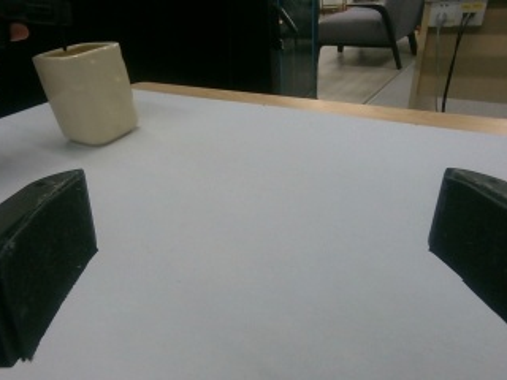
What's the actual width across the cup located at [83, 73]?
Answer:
9.7 cm
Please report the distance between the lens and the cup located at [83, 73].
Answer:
37.8 cm
